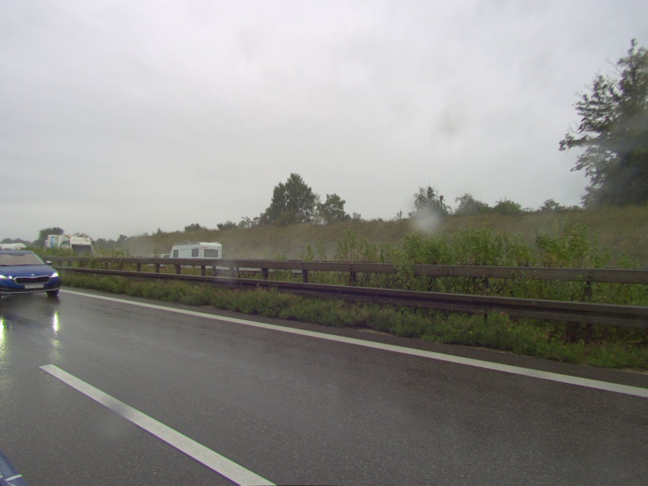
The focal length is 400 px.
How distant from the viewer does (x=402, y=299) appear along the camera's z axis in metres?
7.43

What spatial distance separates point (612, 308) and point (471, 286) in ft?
6.29

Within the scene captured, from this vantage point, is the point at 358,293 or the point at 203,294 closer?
the point at 358,293

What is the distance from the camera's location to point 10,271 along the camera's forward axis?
11.9 meters

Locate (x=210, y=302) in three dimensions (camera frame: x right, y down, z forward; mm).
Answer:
(-3004, 1530, 10520)

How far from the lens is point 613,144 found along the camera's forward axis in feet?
128

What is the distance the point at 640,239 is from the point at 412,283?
26.2 metres

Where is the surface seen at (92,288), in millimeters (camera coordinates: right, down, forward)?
(-8914, 1706, 15066)

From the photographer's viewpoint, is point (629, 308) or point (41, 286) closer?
point (629, 308)

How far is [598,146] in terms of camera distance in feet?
138

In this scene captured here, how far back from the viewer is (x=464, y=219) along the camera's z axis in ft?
127

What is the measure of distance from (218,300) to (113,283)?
598 cm

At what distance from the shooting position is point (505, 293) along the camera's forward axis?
23.0ft

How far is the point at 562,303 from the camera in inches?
230

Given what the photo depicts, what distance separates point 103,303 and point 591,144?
45982mm

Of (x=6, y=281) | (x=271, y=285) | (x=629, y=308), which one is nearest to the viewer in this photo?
(x=629, y=308)

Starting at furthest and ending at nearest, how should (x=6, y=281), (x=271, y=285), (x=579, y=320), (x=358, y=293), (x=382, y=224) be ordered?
1. (x=382, y=224)
2. (x=6, y=281)
3. (x=271, y=285)
4. (x=358, y=293)
5. (x=579, y=320)

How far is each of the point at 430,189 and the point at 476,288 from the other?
6530 cm

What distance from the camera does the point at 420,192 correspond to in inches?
2791

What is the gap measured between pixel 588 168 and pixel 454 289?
47529mm

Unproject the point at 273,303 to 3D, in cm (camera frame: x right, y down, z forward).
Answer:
(-112, 129, 883)

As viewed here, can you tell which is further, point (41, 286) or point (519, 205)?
point (519, 205)

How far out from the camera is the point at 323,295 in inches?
338
